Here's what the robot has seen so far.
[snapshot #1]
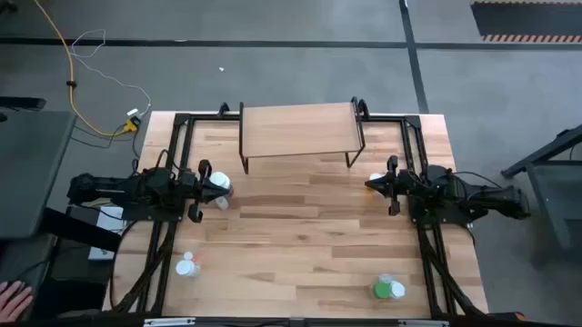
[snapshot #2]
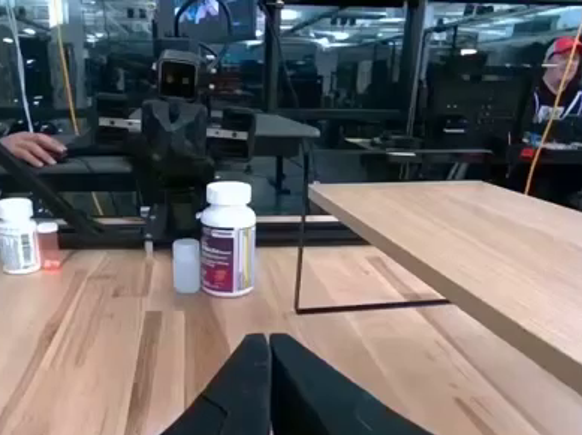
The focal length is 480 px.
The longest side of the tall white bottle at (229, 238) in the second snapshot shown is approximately 137 millimetres.
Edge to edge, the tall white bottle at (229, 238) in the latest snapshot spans 64 millimetres.
